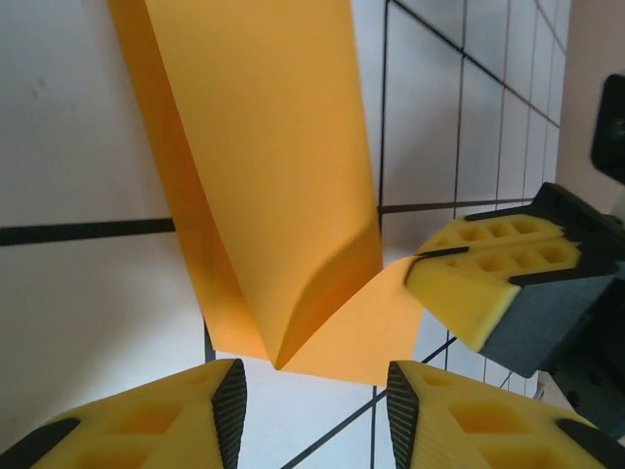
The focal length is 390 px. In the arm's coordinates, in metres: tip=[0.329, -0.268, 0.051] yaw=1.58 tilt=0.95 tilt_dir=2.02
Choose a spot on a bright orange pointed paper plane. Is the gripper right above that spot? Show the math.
Bright orange pointed paper plane: pixel (248, 87)
Going straight down, the gripper lands at: (212, 338)
Offset right in the image: about 0.014 m
Offset up in the image: about 0.078 m
Image right, in the arm's axes = (cos(yaw), sin(yaw)) = (cos(1.58), sin(1.58)) = (-0.009, 1.000)
Image up, in the arm's axes = (-sin(yaw), cos(yaw)) = (-1.000, -0.009)
Move = offset right * image right + offset up * image up = 0.014 * (-0.009, 1.000) + 0.078 * (-1.000, -0.009) = (-0.078, 0.013) m
Goal = tip + move = (0.329, -0.268) + (-0.078, 0.013) = (0.251, -0.255) m
Distance to move = sqrt((-0.078)^2 + 0.013^2) = 0.079 m
Lined up (within 0.02 m)? 0.079 >= 0.02, so no
